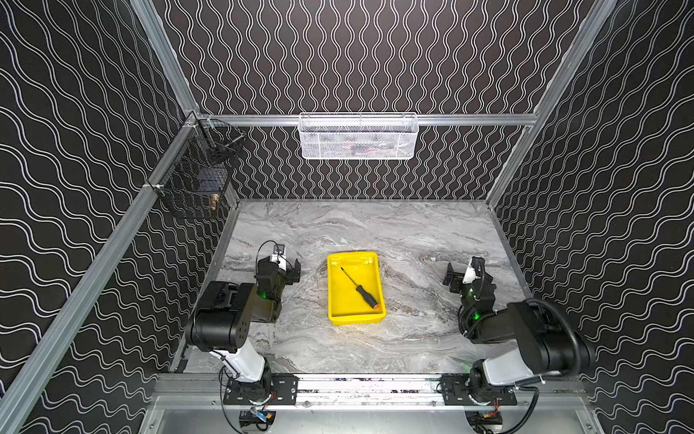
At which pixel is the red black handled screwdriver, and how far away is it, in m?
(366, 296), 0.918 m
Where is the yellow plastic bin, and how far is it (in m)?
(355, 292), 0.944 m
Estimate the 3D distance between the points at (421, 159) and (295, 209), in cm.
58.3
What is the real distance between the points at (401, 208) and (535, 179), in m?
0.51
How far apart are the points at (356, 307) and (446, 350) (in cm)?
30.6
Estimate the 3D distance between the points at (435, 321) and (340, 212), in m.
0.58
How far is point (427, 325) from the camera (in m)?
0.88
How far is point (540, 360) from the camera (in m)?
0.45
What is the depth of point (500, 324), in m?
0.60
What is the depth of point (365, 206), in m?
1.22
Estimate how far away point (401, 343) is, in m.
0.85
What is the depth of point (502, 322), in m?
0.59
